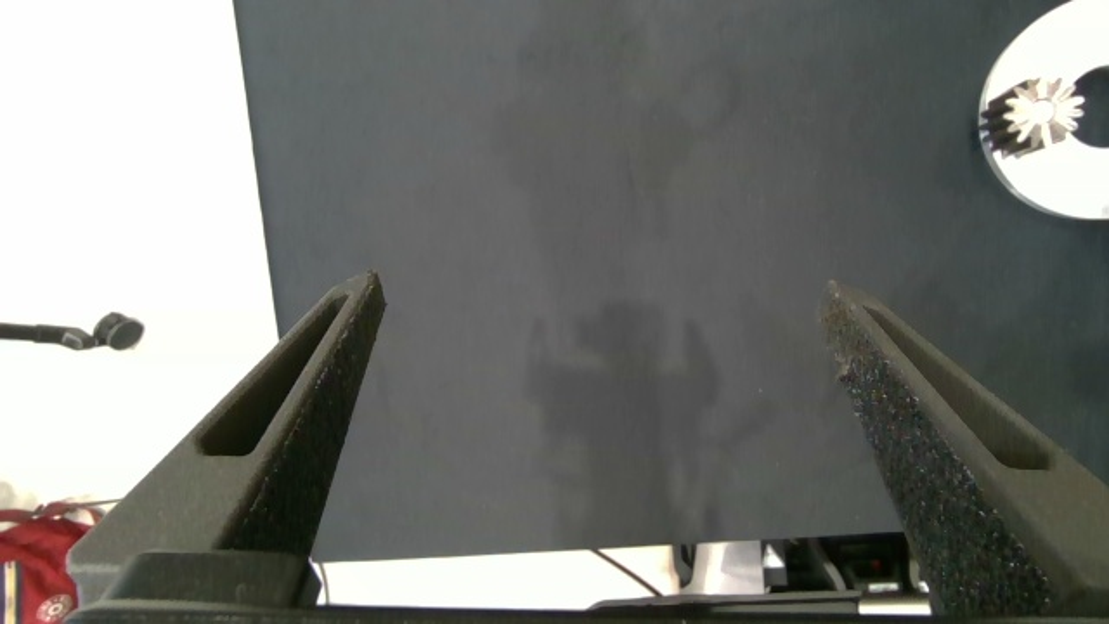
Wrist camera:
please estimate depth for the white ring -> The white ring sits about 363 mm away.
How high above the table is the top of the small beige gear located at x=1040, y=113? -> Its top is 26 mm up.
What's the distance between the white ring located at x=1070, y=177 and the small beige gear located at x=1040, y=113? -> Approximately 51 mm.
